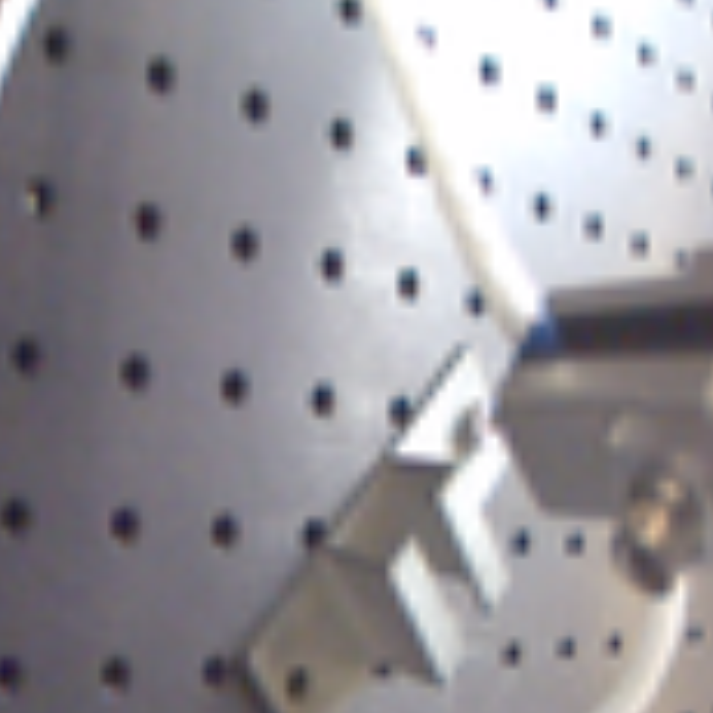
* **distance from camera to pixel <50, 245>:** 192 millimetres
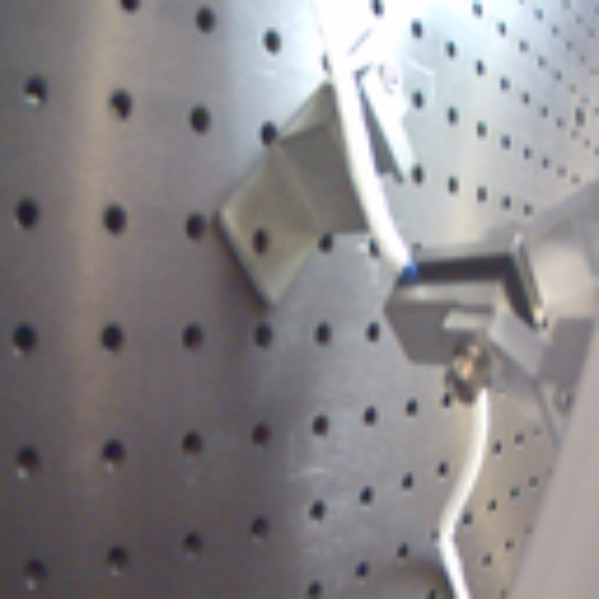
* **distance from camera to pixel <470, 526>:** 239 millimetres
